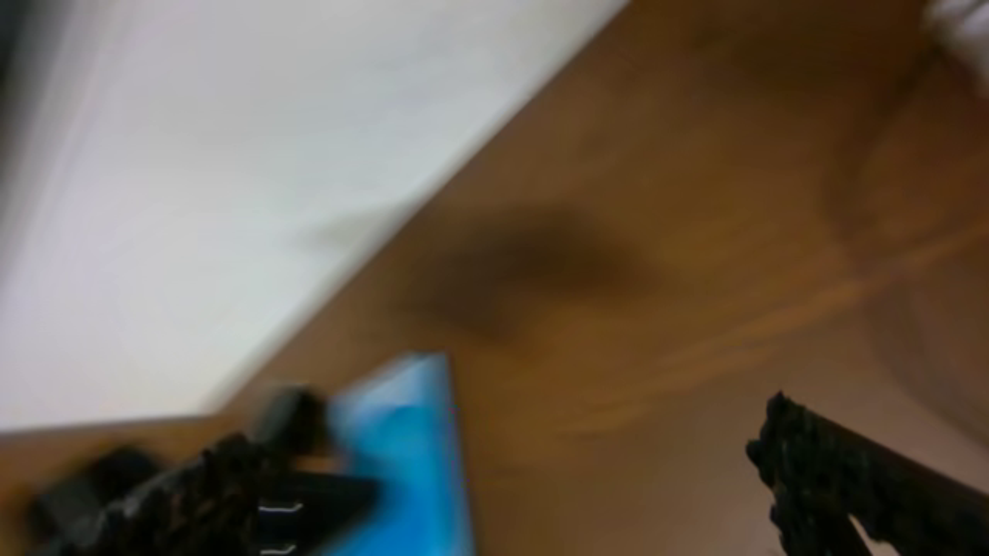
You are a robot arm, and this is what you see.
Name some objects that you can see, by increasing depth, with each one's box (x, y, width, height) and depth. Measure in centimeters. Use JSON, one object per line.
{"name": "black object", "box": [28, 446, 136, 93], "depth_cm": 27.9}
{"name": "blue plastic object", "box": [325, 355, 149, 201], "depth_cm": 28.3}
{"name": "white object", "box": [0, 0, 623, 431], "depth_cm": 50.7}

